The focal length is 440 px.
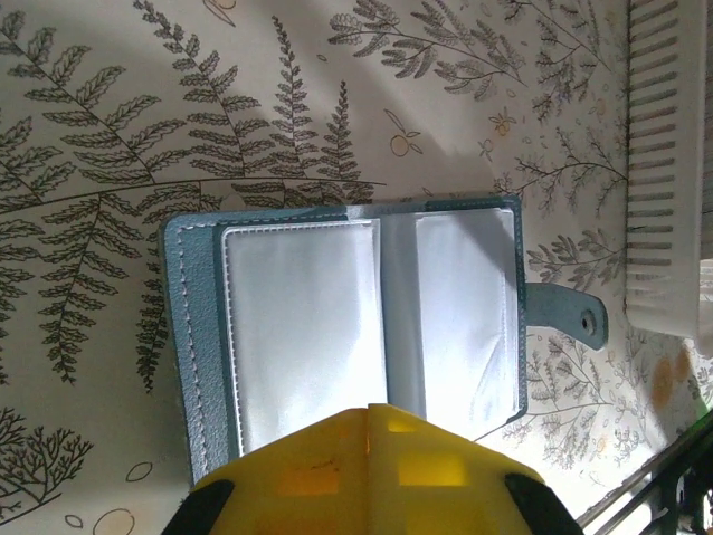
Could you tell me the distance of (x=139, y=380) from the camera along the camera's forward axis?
112 mm

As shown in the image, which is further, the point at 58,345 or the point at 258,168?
the point at 258,168

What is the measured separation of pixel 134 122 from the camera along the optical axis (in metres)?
0.11

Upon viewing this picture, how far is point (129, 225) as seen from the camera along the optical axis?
0.359ft

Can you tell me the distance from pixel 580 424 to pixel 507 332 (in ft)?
0.34

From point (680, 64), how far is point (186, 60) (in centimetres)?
26.3

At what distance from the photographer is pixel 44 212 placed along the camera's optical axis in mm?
99

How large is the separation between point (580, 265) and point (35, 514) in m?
0.25

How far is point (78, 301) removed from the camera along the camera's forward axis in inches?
4.07

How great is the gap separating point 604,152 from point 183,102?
0.773ft

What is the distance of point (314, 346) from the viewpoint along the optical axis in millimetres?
127

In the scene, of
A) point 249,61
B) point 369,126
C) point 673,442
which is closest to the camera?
point 249,61

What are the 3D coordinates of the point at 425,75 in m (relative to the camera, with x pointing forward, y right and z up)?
(0.167, 0.026, 0.074)

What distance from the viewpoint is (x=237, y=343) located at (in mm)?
111

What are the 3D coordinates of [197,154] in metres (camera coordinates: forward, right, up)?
(0.119, -0.043, 0.031)

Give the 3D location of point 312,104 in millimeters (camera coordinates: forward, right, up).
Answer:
(139, -14, 52)

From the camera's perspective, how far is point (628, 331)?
10.98 inches

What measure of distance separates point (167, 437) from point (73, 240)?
0.06 meters

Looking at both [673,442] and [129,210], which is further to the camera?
[673,442]

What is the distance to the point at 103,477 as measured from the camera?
0.11 m

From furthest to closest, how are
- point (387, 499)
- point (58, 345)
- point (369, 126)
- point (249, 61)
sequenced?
point (369, 126) > point (249, 61) > point (58, 345) > point (387, 499)

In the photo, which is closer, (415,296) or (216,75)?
(216,75)

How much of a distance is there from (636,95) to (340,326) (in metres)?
0.25
